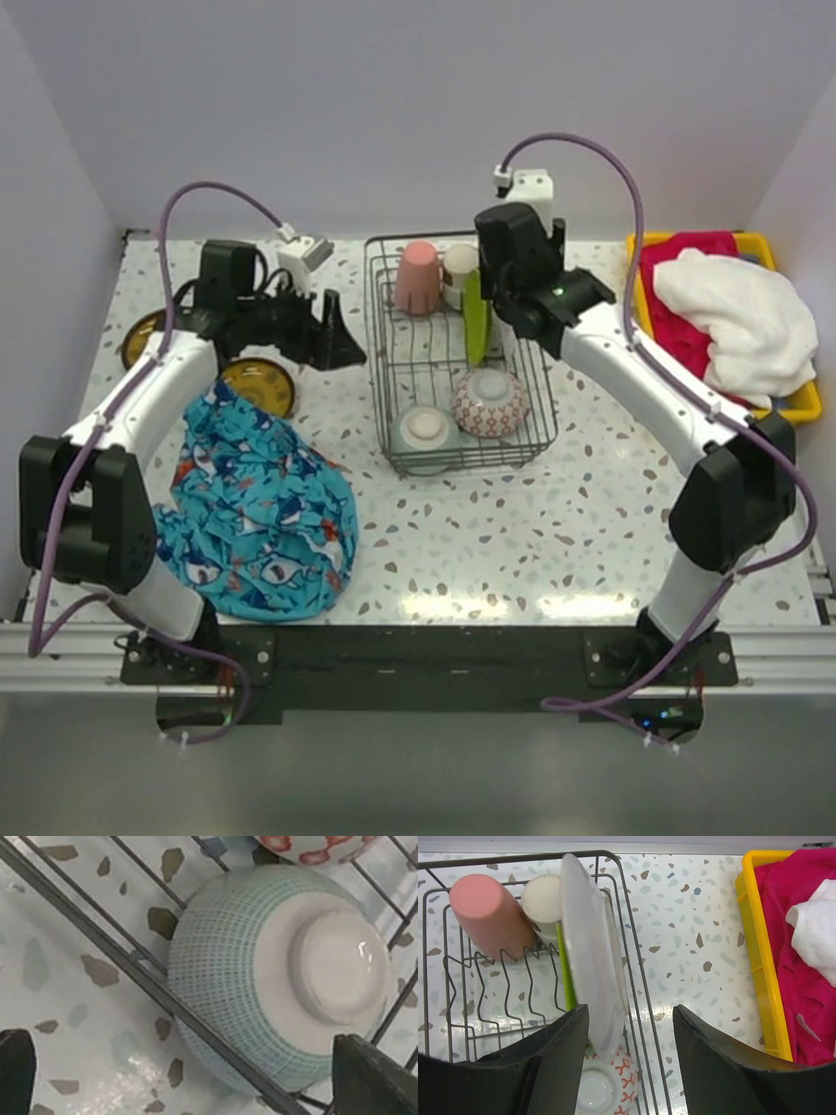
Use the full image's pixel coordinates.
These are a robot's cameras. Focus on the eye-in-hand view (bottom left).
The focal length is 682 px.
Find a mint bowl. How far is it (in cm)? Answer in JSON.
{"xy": [277, 972], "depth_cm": 28.1}
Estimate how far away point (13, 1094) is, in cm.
13.2
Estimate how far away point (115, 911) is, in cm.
33.0
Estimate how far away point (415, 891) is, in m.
0.421
